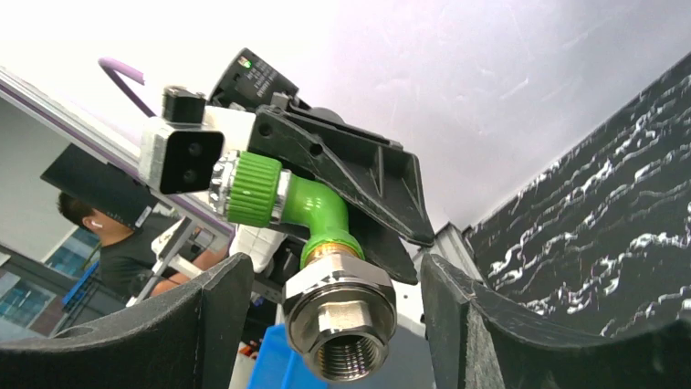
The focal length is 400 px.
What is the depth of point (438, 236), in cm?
87.9
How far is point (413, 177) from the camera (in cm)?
23.9
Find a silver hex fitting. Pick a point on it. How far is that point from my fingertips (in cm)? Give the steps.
Where the fingertips would meet: pixel (333, 262), depth ≈ 14.9 cm
Silver hex fitting: pixel (339, 305), depth ≈ 12.8 cm
Ahead = object depth - fingertip depth = 12.8 - 14.9 = -2.1 cm
Right of the fingertips ≈ 0.3 cm
Down from the fingertips ≈ 1.1 cm
Distance = sqrt(ahead^2 + right^2 + down^2) = sqrt((-2.1)^2 + 0.3^2 + 1.1^2) = 2.4 cm
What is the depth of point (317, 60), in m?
0.666
